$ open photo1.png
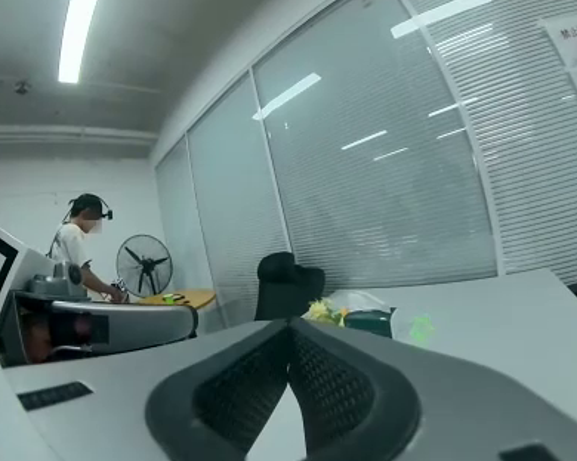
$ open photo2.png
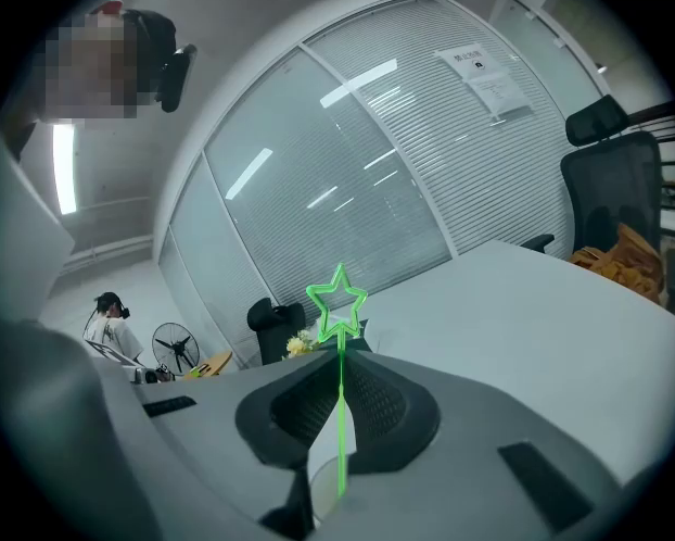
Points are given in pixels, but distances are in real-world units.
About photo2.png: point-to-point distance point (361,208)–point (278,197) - 0.49 meters
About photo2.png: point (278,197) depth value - 0.87 meters
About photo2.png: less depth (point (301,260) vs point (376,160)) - Point (376,160)
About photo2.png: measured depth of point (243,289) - 1.18 meters
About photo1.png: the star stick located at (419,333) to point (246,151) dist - 1.48 meters
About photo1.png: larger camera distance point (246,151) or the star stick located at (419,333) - Point (246,151)
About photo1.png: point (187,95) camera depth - 2.02 meters
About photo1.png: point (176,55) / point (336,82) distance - 2.31 meters
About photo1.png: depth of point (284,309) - 1.18 meters
